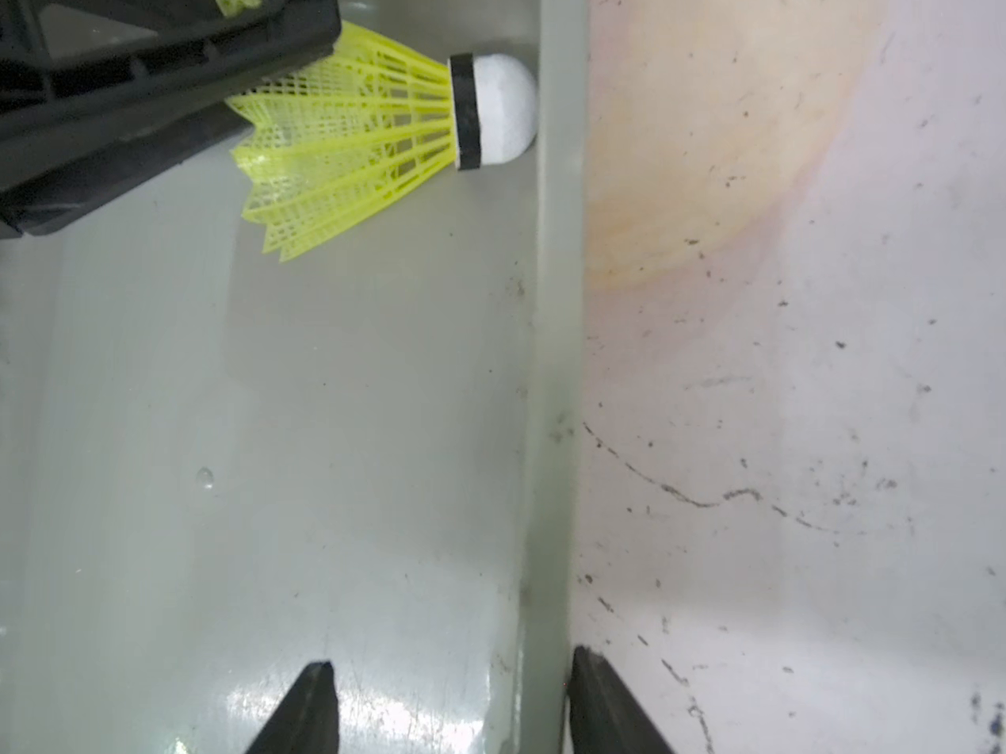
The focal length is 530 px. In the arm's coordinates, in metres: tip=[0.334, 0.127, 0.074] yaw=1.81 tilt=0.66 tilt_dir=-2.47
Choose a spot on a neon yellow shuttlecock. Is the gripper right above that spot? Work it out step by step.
Neon yellow shuttlecock: at (373, 116)
Spot straight below the gripper: (514, 607)
Error right in the picture ≈ -0.030 m
Error up in the picture ≈ 0.119 m
Picture right, in the arm's axes = (cos(yaw), sin(yaw)) = (cos(1.81), sin(1.81)) = (-0.237, 0.972)
Picture up, in the arm's axes = (-sin(yaw), cos(yaw)) = (-0.972, -0.237)
Move = error right × picture right + error up × picture up = -0.030 × (-0.237, 0.972) + 0.119 × (-0.972, -0.237) = (-0.109, -0.057) m
New position = tip + move = (0.334, 0.127) + (-0.109, -0.057) = (0.225, 0.070) m
Distance to move = √((-0.109)² + (-0.057)²) = 0.123 m
Lined up (within 0.02 m)? 0.123 ≥ 0.02, so no
